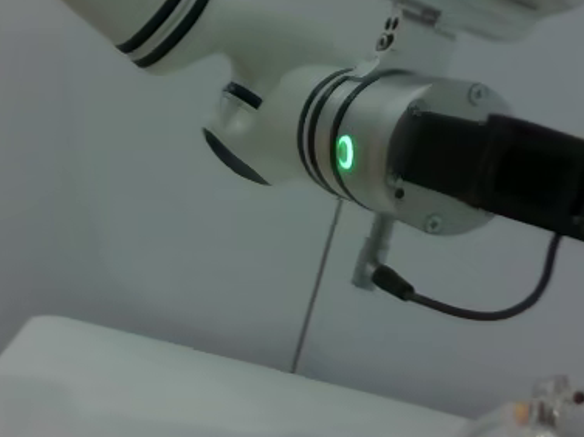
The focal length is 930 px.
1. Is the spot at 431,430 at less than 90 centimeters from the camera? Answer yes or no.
Yes.
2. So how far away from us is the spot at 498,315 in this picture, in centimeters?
Looks like 75.6 centimeters.
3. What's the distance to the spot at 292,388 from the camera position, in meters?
Approximately 0.707 meters.
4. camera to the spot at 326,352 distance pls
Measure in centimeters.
The spot at 326,352 sits about 76.4 centimeters away.
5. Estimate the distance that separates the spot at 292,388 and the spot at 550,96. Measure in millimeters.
Estimated: 293 millimeters.
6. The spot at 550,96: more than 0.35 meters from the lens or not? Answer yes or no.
Yes.
